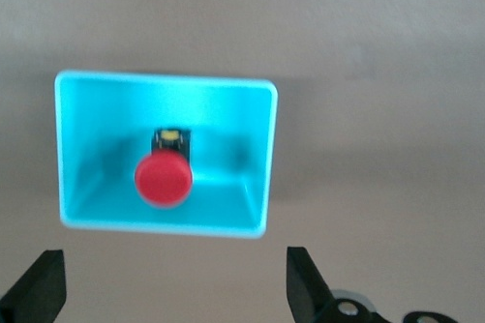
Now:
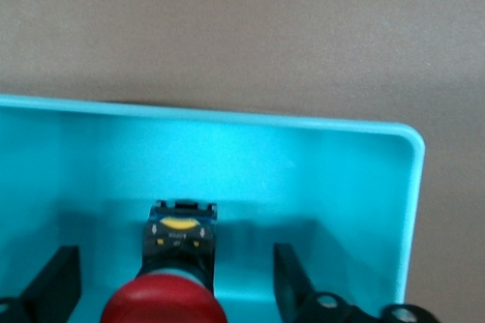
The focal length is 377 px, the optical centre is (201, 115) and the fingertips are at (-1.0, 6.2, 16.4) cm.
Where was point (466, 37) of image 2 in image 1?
[331, 30]
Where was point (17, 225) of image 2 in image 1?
[86, 139]
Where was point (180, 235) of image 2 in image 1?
[169, 138]
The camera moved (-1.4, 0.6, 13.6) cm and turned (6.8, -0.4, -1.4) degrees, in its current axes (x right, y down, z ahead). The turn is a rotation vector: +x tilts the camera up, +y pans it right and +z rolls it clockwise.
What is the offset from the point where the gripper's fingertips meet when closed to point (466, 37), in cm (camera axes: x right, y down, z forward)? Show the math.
Match in image 1: (331, 30)
Lens distortion: small
Without the rotation = (331, 30) rotated by (-6.8, 0.4, 1.4) degrees = (333, 79)
Disparity in x = 333 - 466 = -133 px
Pixels from centre = 333 - 201 = 132 px
Depth = (focal length × move right - pixels from centre × move ahead) / disparity = (377 × (-1.4) - 132 × 13.6) / (-133) = (-527.8 - 1795.2) / (-133) = -2323 / (-133) = 17.5 cm
Right of the camera ≈ 12.5 cm
Down from the camera ≈ -3.7 cm
From the fingertips = (right, down, depth) - fingertips = (12.5, -3.7, 17.5) - (-1.0, 6.2, 16.4) = (13.5, -9.9, 1.1) cm
Between the fingers? no
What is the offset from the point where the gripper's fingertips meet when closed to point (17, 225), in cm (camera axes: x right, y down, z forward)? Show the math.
Match in image 1: (86, 139)
Lens distortion: small
Without the rotation = (86, 139) rotated by (-6.8, 0.4, 1.4) degrees = (86, 182)
Disparity in x = 86 - 17 = 69 px
Pixels from centre = 86 - 201 = -115 px
Depth = (focal length × move right - pixels from centre × move ahead) / disparity = (377 × (-1.4) - (-115) × 13.6) / 69 = (-527.8 - (-1564)) / 69 = 1036.2 / 69 = 15.0 cm
Right of the camera = (x - centre x) × depth / focal length = (17 - 201) × 15.0 / 377 = -7.3 cm
Down from the camera = (y - centre y) × depth / focal length = (225 - 115) × 15.0 / 377 = 4.4 cm
From the fingertips = (right, down, depth) - fingertips = (-7.3, 4.4, 15.0) - (-1.0, 6.2, 16.4) = (-6.3, -1.8, -1.4) cm
Between the fingers? no
